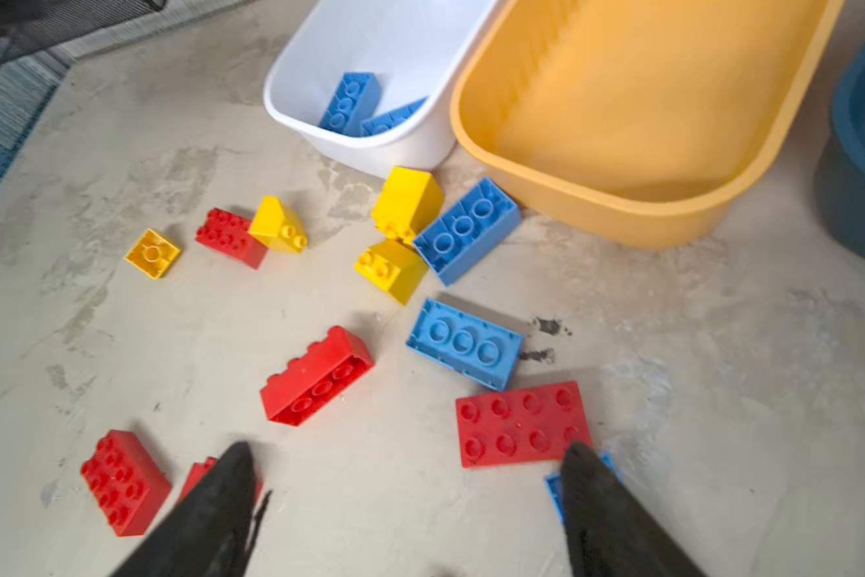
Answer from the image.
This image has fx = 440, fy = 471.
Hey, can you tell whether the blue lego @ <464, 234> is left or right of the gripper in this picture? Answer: Right
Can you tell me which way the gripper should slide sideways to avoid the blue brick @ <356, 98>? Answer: Right
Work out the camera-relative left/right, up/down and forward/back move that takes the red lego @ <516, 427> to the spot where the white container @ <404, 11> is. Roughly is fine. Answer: 58 mm left, 291 mm up, 213 mm forward
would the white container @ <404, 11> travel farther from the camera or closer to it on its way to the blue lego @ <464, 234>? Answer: Closer
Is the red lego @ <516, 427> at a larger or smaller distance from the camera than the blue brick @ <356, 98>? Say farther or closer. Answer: Closer
